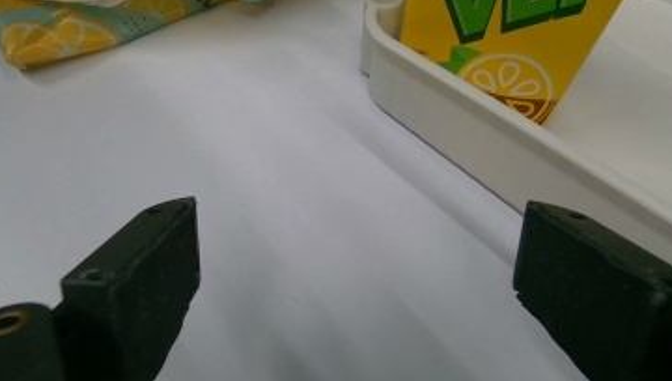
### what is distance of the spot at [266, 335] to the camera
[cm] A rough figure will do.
13 cm

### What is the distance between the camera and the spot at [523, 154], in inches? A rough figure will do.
5 in

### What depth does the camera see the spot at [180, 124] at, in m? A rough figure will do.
0.17 m

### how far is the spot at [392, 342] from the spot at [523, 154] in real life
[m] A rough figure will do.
0.07 m

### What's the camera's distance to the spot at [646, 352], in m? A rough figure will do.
0.06 m

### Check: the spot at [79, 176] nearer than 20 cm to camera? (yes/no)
Yes

